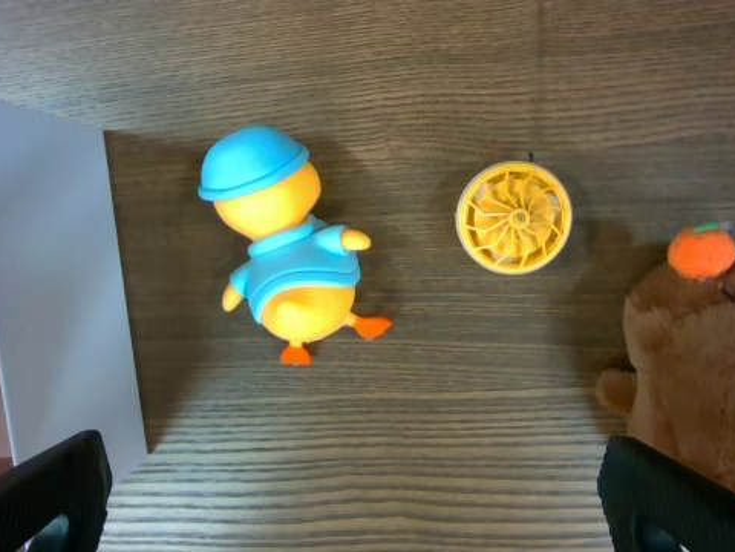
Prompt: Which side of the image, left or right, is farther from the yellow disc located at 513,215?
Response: Left.

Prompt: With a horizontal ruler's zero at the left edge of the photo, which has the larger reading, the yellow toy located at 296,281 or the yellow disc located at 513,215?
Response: The yellow disc.

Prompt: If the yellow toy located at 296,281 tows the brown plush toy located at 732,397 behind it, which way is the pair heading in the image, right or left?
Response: Left.

